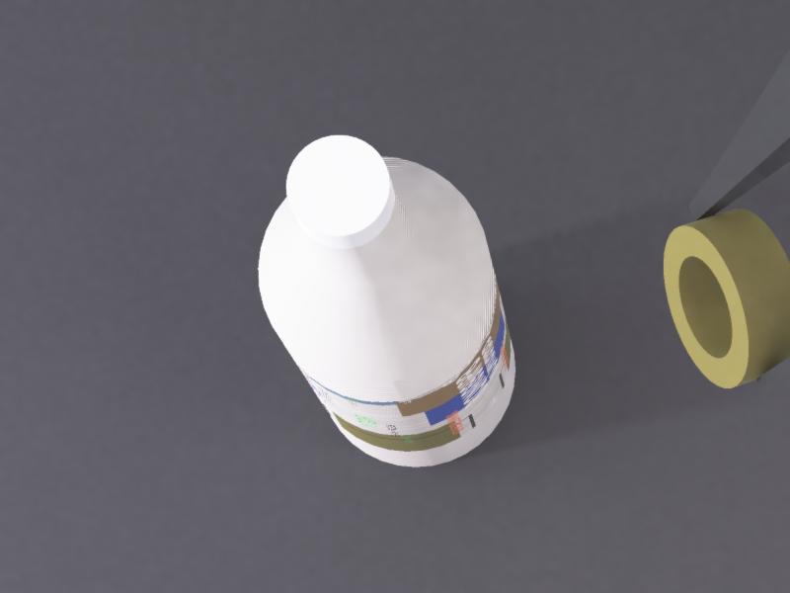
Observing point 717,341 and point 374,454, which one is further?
point 374,454

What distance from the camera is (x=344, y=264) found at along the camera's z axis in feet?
2.965

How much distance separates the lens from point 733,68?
3.857ft

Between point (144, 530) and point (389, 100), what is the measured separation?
0.194 meters

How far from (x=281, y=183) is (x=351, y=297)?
9.99 inches

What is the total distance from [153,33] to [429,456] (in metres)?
0.209

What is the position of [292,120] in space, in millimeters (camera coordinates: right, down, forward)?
(-40, -70, 1186)

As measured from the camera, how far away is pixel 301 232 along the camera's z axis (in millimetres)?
939

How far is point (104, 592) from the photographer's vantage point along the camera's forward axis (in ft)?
3.789

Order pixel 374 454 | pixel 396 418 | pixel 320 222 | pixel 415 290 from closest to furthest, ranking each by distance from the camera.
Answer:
pixel 320 222 < pixel 415 290 < pixel 396 418 < pixel 374 454

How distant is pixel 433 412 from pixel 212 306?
0.158 meters

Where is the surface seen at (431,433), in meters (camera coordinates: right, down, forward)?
(0.013, 0.049, 1.083)

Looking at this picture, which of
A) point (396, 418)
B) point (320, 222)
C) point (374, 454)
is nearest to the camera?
point (320, 222)

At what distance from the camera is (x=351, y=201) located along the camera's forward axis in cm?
86.7

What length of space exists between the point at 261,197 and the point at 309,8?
3.11 inches

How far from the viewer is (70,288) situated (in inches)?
46.47

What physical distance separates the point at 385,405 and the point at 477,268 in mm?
71

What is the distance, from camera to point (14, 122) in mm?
1196

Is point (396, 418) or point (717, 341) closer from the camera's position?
point (717, 341)

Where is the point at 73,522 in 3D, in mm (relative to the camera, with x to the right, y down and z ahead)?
(-124, 87, 1161)

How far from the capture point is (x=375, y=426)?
1062 millimetres

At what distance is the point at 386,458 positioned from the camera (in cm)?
114.3
